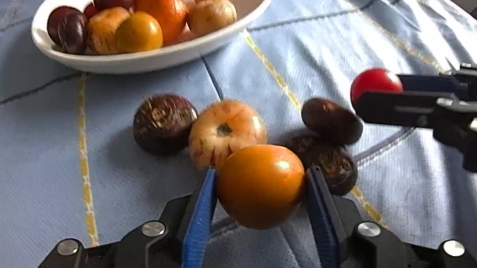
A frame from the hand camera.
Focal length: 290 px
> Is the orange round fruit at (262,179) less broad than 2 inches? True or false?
true
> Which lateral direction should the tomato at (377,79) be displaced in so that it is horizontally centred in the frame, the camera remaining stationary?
left
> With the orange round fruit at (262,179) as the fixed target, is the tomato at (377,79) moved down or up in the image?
down
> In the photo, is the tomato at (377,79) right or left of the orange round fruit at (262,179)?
right
